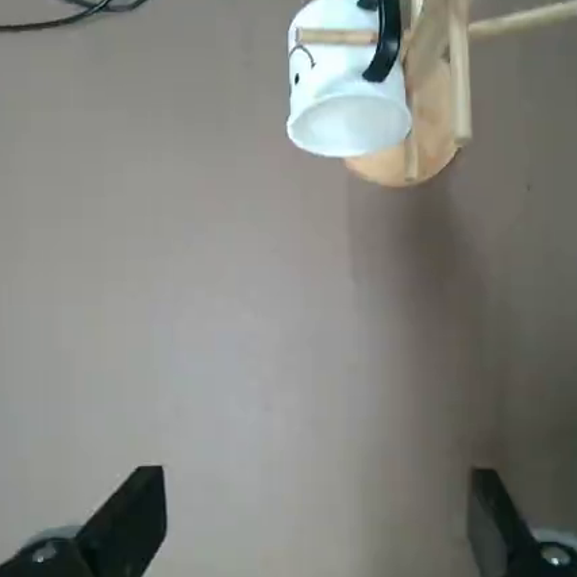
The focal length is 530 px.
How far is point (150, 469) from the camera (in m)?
0.14
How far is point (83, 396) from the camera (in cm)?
60.3
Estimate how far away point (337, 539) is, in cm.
63.2
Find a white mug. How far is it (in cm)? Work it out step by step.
Location: (347, 99)
Edges: (291, 79), (402, 67)
Size in pixels = sqrt((402 - 291)**2 + (79 - 67)**2) = 112 px
True size ~ 8.0 cm
Distance = focal length * true size / size in pixels = 530 * 8.0 / 112 = 37.9 cm
